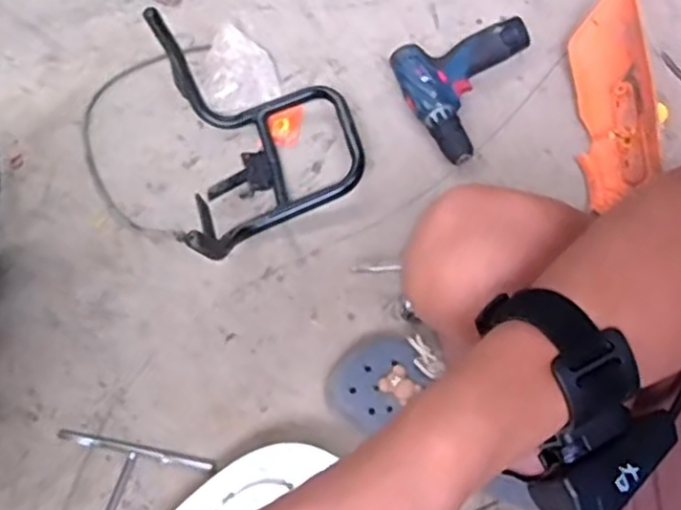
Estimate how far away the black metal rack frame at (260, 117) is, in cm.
88.4
